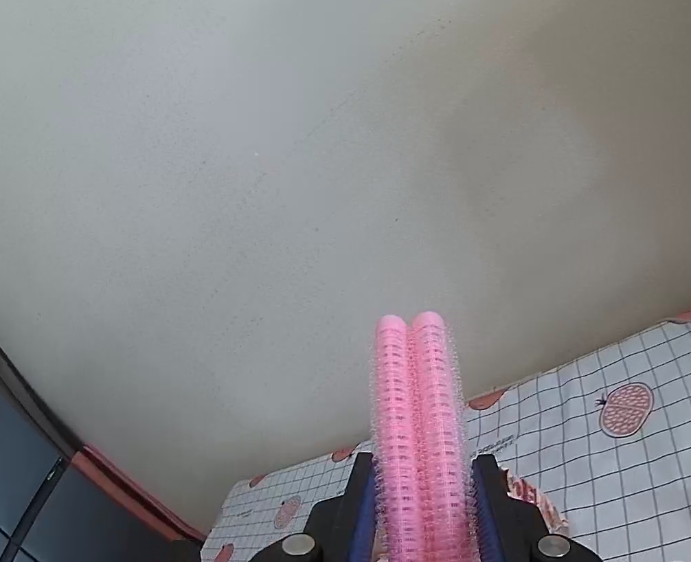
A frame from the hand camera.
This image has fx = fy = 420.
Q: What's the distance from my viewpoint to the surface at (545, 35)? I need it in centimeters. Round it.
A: Roughly 36 centimeters
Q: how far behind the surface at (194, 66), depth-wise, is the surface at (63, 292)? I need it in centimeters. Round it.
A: Roughly 39 centimeters
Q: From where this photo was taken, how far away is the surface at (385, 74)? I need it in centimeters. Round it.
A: Roughly 44 centimeters
